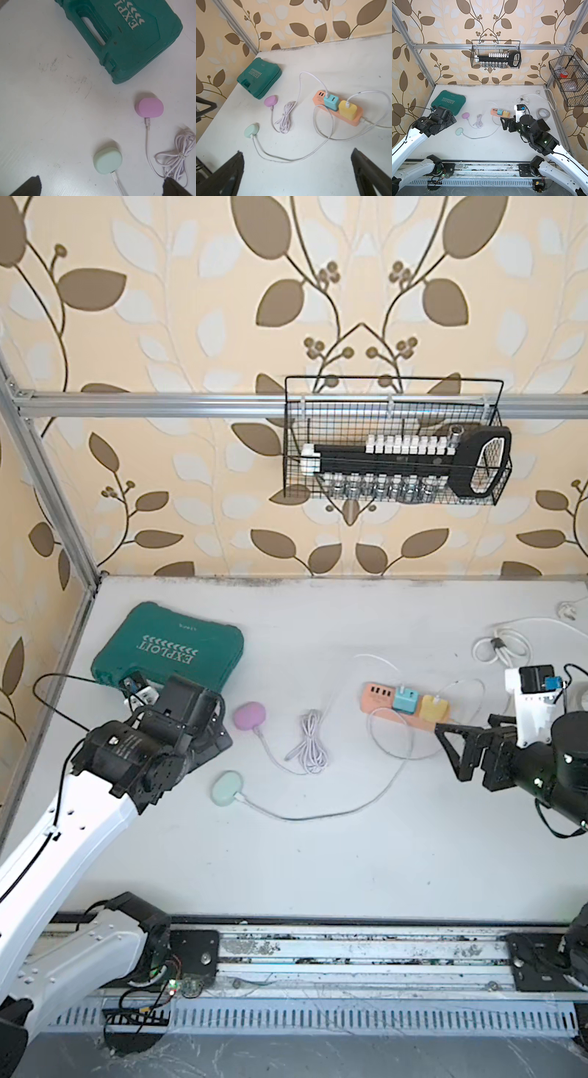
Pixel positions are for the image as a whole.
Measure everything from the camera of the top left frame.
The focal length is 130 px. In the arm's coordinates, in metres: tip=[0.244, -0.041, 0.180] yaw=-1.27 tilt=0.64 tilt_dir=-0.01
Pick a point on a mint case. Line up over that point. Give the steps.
Mint case: pixel (108, 160)
Spot straight below the gripper: (83, 150)
Gap right in the picture ≈ 0.050 m
Gap up in the picture ≈ -0.020 m
Picture right, in the arm's axes = (cos(yaw), sin(yaw)) = (cos(-1.27), sin(-1.27)) = (0.296, -0.955)
Picture up, in the arm's axes = (-sin(yaw), cos(yaw)) = (0.955, 0.296)
Move = gap right × picture right + gap up × picture up = 0.050 × (0.296, -0.955) + (-0.020) × (0.955, 0.296) = (-0.004, -0.054) m
Target = tip + move = (0.244, -0.041) + (-0.004, -0.054) = (0.240, -0.095) m
Distance to move = √((-0.004)² + (-0.054)²) = 0.054 m
Lined up before moving (within 0.02 m)? 0.054 ≥ 0.02, so no
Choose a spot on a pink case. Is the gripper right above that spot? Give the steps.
Pink case: pixel (149, 107)
Spot straight below the gripper: (83, 150)
Gap right in the picture ≈ 0.139 m
Gap up in the picture ≈ 0.084 m
Picture right, in the arm's axes = (cos(yaw), sin(yaw)) = (cos(-1.27), sin(-1.27)) = (0.296, -0.955)
Picture up, in the arm's axes = (-sin(yaw), cos(yaw)) = (0.955, 0.296)
Move = gap right × picture right + gap up × picture up = 0.139 × (0.296, -0.955) + 0.084 × (0.955, 0.296) = (0.121, -0.108) m
Target = tip + move = (0.244, -0.041) + (0.121, -0.108) = (0.365, -0.149) m
Distance to move = √(0.121² + (-0.108)²) = 0.162 m
Lined up (within 0.02 m)? 0.162 ≥ 0.02, so no
